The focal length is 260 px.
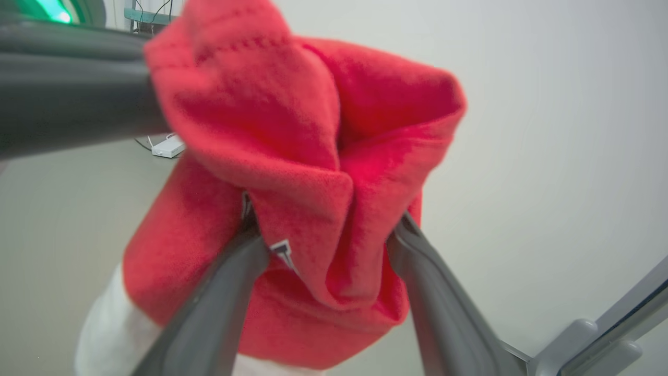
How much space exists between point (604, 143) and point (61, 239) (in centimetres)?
120.0

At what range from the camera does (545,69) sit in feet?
1.282

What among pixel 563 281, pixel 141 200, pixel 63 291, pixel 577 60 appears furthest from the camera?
pixel 141 200

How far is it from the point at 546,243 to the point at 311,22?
26.50 inches

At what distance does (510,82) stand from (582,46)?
10.2cm

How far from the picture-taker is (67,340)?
0.462 meters

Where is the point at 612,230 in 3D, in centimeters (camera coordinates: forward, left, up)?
(40.5, -47.7, -7.4)

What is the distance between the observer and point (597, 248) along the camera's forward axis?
424mm

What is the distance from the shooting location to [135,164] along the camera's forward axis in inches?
39.30

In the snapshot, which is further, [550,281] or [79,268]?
[79,268]

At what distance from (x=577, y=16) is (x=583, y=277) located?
44.5 cm

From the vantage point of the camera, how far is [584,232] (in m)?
0.428

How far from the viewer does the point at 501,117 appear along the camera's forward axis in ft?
1.458

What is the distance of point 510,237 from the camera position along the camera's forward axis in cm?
49.8

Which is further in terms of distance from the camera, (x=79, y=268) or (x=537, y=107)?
(x=79, y=268)

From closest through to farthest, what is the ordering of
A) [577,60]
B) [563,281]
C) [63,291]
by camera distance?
[577,60], [563,281], [63,291]

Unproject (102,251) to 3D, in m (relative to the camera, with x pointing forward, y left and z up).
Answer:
(0.643, 0.600, -0.171)

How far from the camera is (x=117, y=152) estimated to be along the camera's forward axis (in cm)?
104.8

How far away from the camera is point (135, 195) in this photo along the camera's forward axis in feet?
2.799

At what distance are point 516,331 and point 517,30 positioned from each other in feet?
1.993

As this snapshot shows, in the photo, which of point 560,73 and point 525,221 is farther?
point 525,221

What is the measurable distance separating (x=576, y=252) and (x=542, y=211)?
96 mm

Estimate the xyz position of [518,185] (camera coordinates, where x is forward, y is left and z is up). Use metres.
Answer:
(0.463, -0.345, 0.003)
